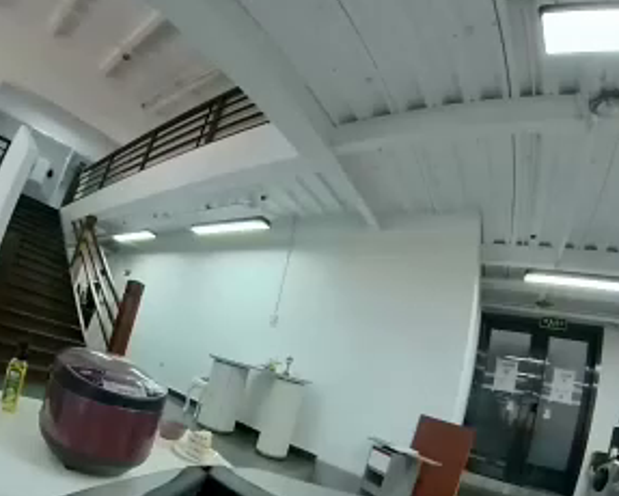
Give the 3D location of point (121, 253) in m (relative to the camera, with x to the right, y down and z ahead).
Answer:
(-3.626, 0.010, 5.702)

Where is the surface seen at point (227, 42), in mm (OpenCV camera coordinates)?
(-368, -1120, 1628)

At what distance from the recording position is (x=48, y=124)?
5767 millimetres

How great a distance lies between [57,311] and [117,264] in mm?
2723

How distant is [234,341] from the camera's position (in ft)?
12.240

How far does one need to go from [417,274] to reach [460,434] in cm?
142.6

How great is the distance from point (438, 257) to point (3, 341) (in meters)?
4.201

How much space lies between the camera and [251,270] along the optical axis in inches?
159.23

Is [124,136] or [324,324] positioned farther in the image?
[124,136]

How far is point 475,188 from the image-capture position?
2.886 meters

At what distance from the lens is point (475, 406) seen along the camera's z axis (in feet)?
15.274

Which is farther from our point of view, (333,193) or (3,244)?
(333,193)

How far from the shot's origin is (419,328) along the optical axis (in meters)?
2.955

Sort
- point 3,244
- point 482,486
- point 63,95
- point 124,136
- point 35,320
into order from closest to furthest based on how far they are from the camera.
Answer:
point 3,244
point 35,320
point 482,486
point 63,95
point 124,136

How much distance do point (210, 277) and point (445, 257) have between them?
9.447 ft

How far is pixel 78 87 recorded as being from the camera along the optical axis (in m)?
5.878

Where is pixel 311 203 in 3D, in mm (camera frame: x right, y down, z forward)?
(30, -486, 3714)

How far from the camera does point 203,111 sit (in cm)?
407.9

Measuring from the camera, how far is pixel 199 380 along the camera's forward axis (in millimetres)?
3226

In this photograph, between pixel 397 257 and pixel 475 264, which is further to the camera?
pixel 397 257

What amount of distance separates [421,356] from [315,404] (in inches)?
42.73

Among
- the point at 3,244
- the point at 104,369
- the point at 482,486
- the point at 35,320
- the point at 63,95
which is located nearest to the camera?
the point at 104,369

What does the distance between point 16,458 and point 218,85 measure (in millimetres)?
7286
